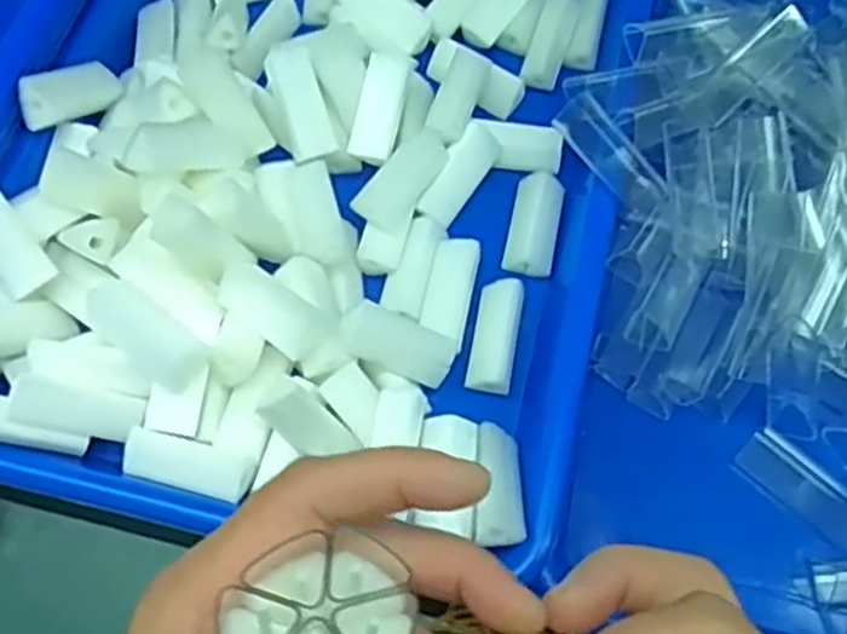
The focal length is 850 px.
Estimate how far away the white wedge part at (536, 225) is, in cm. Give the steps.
Edges: (545, 172), (524, 274)
True size ≈ 4.5 cm
Size in pixels = √((545 - 524)² + (274 - 172)²) = 104 px
Distance = focal length × true size / size in pixels = 850 × 4.5 / 104 = 36.8 cm
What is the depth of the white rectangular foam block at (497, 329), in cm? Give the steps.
Edges: (506, 278), (486, 392)
True size ≈ 4.7 cm
Size in pixels = √((506 - 486)² + (392 - 278)²) = 116 px
Distance = focal length × true size / size in pixels = 850 × 4.7 / 116 = 34.4 cm
